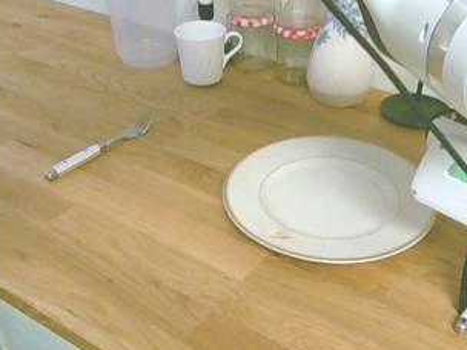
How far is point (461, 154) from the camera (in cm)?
51.8
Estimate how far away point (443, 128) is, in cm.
53.5
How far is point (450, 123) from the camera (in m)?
0.529
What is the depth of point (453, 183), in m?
0.534
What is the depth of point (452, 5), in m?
0.385
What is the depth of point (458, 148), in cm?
51.7
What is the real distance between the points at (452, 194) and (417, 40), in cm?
17.3
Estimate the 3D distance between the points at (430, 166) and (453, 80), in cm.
16.7
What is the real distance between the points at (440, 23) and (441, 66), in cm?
2.7
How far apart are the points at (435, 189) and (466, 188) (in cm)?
2.9
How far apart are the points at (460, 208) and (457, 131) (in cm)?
6.8
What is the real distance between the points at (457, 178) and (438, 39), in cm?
17.1
